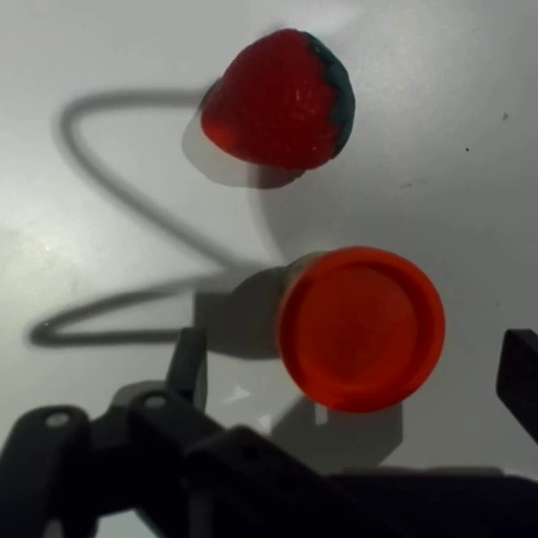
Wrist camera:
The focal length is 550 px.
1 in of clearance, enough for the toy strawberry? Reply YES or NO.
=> NO.
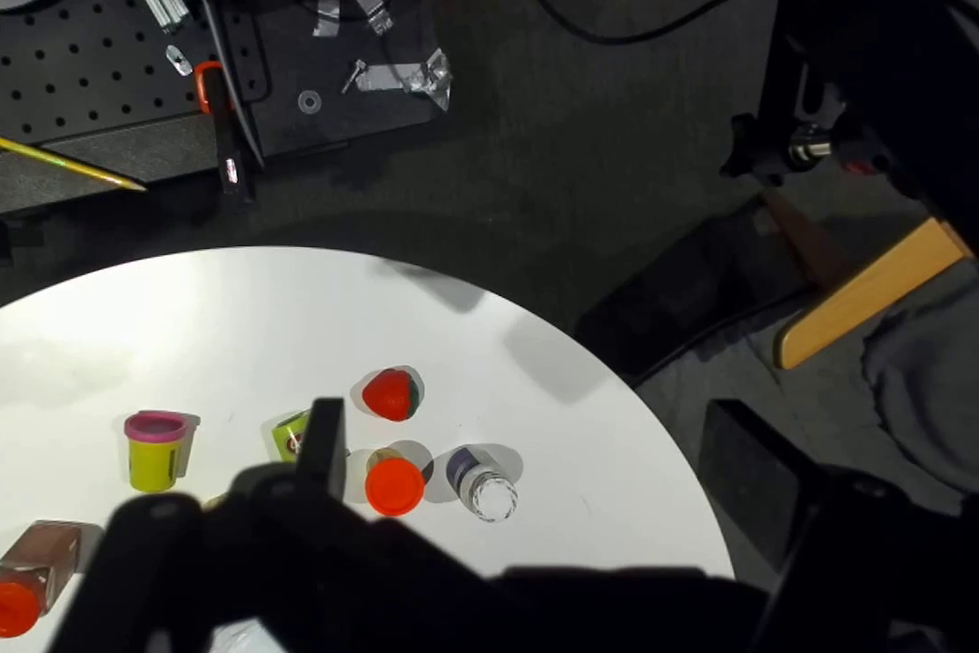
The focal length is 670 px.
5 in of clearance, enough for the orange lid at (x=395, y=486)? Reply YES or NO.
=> YES.
